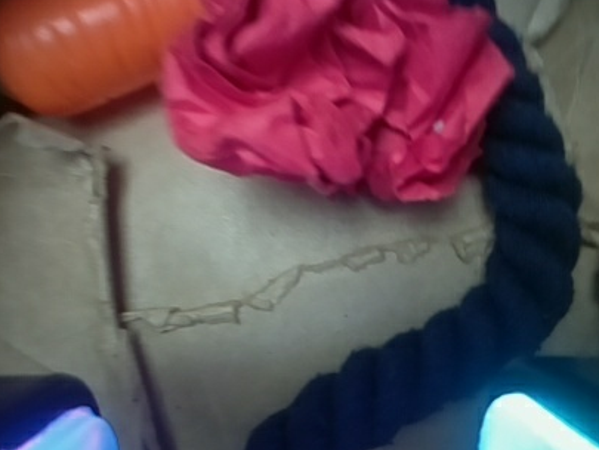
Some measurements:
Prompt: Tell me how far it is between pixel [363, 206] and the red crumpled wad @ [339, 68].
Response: 1.4 inches

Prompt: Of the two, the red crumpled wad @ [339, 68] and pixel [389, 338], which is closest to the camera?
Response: the red crumpled wad @ [339, 68]

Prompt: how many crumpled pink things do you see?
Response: There is one crumpled pink thing.

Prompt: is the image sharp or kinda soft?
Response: soft and slightly blurry

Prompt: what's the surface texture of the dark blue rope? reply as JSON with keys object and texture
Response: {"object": "dark blue rope", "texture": "twisted strands"}

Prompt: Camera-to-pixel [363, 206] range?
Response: 4.5 inches

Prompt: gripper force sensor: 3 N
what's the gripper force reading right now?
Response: The gripper force reading is 3 N.

